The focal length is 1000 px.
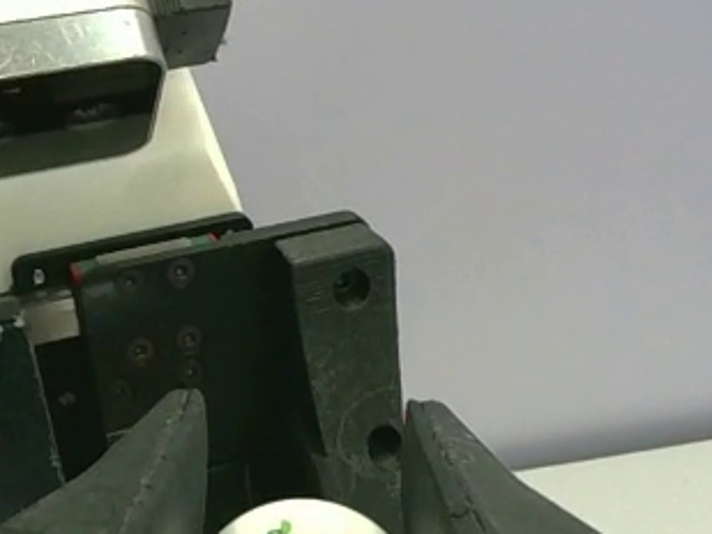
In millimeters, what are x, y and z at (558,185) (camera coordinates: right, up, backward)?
(149, 60, -748)

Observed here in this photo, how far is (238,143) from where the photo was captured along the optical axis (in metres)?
0.657

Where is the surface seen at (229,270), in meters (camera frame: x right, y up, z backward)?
(-0.024, -0.001, -0.191)

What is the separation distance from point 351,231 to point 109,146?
5.0 cm

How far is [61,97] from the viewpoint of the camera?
0.164m

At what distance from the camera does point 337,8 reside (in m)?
0.622

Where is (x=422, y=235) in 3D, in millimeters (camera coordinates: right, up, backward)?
(49, 22, -742)

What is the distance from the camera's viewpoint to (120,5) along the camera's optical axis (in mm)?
162

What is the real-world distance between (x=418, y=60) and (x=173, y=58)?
48.6cm

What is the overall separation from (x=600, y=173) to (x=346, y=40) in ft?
0.761

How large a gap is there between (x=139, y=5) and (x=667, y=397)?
0.839 m

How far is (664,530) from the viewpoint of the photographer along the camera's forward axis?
2.837ft

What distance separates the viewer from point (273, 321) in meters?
0.196

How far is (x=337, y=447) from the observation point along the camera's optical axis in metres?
0.192

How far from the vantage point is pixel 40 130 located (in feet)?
0.566

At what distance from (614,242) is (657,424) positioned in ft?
0.772

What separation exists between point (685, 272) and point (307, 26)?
0.400 m

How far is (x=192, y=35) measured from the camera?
0.182 meters
